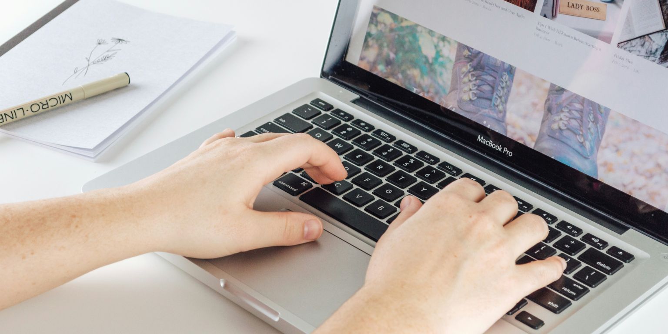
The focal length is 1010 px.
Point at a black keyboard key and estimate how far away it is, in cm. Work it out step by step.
Position in the image: (345, 213)
Edge pixels: (306, 193), (384, 232)
Size in pixels = sqrt((384 - 306)**2 + (232 - 193)**2) = 87 px
True size ~ 6.2 cm
Depth = focal length * true size / size in pixels = 1010 * 6.2 / 87 = 72.0 cm
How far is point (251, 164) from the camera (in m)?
0.691
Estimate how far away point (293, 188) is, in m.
0.741
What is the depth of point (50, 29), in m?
0.966
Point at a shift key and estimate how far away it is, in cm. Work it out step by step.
Position in the image: (549, 300)
Edge pixels: (529, 295), (568, 306)
Size in pixels = sqrt((568 - 529)**2 + (306 - 295)**2) = 41 px
True size ~ 2.6 cm
Depth = focal length * true size / size in pixels = 1010 * 2.6 / 41 = 64.0 cm
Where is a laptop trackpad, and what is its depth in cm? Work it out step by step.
Position in the image: (302, 275)
Edge pixels: (210, 260), (363, 278)
Size in pixels = sqrt((363 - 210)**2 + (278 - 260)**2) = 154 px
True size ~ 10.1 cm
Depth = focal length * true size / size in pixels = 1010 * 10.1 / 154 = 66.2 cm
